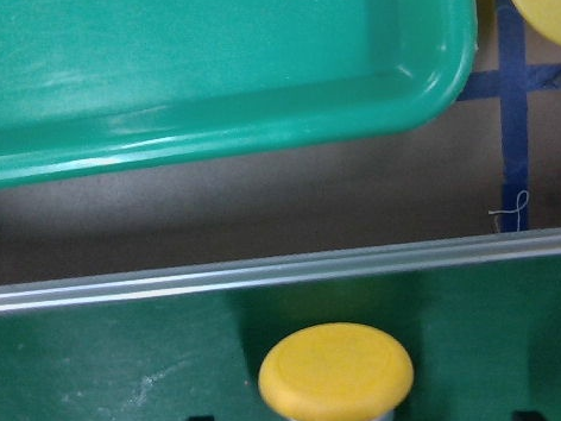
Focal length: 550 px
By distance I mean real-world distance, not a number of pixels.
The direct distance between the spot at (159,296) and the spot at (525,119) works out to 6 inches.
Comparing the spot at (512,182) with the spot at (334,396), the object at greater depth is the spot at (512,182).
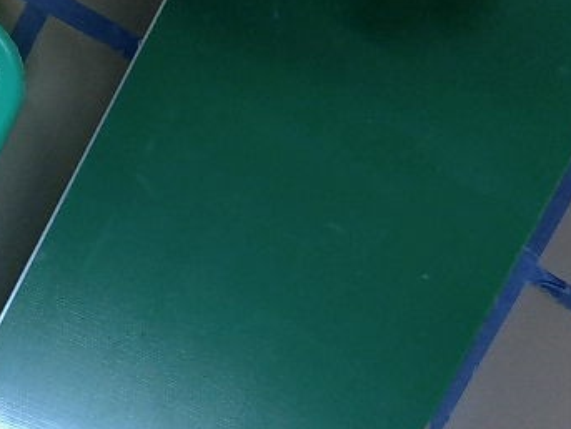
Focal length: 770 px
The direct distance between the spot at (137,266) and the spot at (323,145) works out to 3 inches.
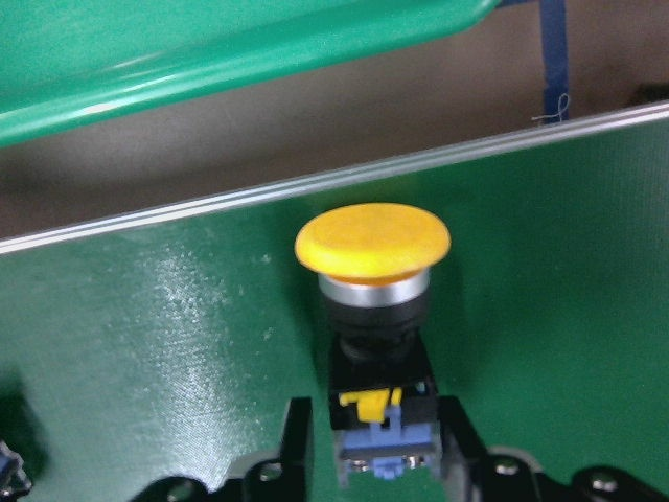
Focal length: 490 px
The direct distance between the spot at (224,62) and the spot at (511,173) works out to 4 inches.
